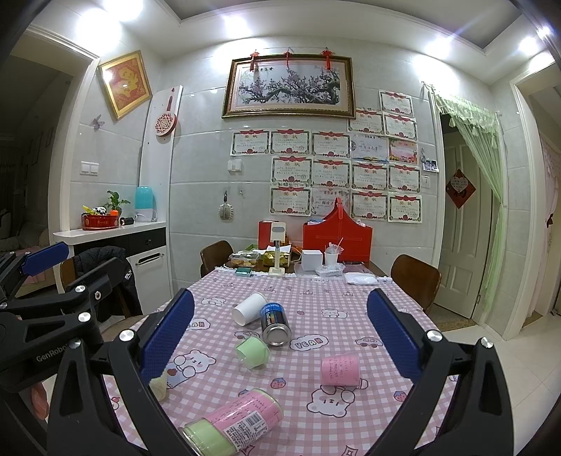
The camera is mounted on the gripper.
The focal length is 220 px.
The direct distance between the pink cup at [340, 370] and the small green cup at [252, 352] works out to 166 millimetres.
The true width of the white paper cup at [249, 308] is 60 millimetres.
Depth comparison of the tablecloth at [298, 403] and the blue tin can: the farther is the blue tin can.
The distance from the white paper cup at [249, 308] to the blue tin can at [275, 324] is 117 millimetres.
